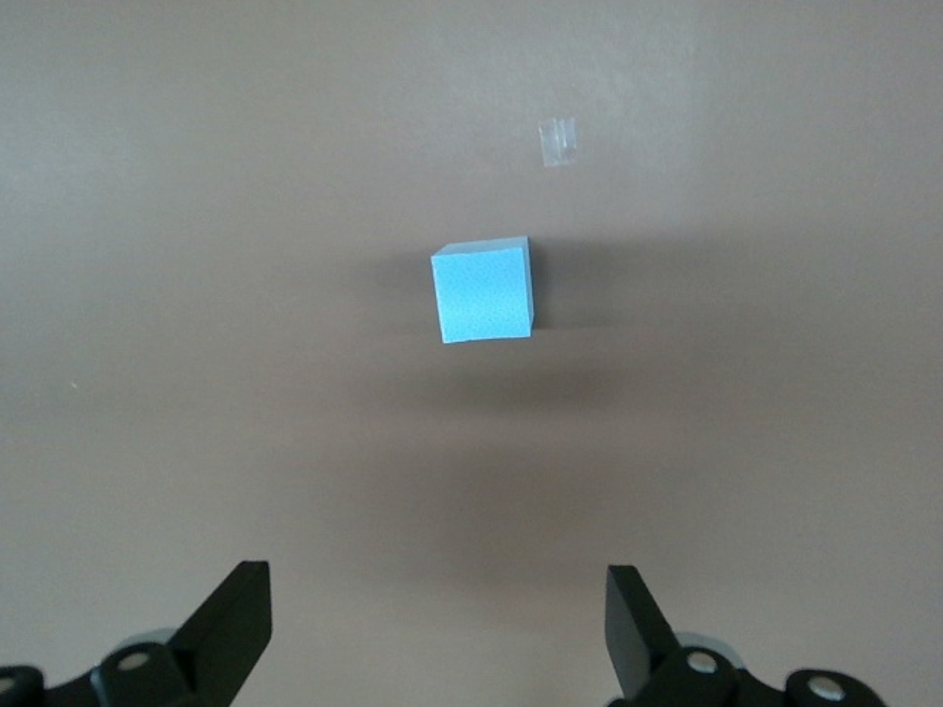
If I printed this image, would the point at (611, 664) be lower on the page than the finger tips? yes
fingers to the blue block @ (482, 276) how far 24.5cm
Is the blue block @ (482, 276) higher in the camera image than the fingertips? yes
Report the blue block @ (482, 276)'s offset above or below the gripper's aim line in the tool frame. up: 9.8cm
